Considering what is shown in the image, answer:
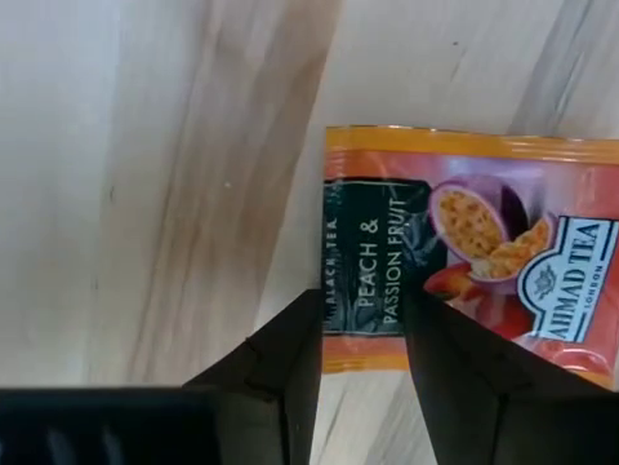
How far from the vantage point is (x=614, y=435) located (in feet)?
0.122

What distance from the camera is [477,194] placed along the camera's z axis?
8.9cm

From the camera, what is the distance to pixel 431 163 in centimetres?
8.8

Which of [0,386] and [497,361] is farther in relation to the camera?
[0,386]

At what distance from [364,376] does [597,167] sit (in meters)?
0.074

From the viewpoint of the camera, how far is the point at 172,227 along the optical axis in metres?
0.099

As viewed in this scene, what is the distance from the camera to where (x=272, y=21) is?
0.083 metres

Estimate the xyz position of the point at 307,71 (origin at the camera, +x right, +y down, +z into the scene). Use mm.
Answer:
(0, -33, 86)

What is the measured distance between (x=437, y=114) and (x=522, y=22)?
0.023 metres

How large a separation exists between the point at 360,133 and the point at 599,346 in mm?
80

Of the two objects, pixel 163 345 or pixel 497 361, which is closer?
pixel 497 361

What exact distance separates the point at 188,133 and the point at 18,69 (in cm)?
3.7

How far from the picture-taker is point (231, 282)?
10.3 centimetres

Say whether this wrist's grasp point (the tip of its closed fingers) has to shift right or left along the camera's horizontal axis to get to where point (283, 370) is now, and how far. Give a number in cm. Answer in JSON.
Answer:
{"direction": "left", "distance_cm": 1.9}

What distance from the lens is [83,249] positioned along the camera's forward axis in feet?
0.337

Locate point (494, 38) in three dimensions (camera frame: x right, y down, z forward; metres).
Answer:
(0.037, -0.039, 0.081)

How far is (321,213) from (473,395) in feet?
0.158

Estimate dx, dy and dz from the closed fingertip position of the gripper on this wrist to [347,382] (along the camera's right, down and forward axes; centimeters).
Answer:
(-0.5, 2.0, 0.2)

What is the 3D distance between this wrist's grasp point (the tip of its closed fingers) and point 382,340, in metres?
0.010

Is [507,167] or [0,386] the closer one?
[507,167]

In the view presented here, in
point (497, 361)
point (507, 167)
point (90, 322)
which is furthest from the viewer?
point (90, 322)

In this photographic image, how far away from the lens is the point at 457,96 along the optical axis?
8.5 cm

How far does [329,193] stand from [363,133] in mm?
14

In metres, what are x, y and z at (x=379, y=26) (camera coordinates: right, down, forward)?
(0.014, -0.041, 0.082)

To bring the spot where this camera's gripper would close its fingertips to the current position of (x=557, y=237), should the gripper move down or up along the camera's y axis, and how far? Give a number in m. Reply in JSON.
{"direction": "up", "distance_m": 0.019}

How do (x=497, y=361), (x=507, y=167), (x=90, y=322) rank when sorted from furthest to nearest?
(x=90, y=322), (x=507, y=167), (x=497, y=361)

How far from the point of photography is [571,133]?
8.6cm
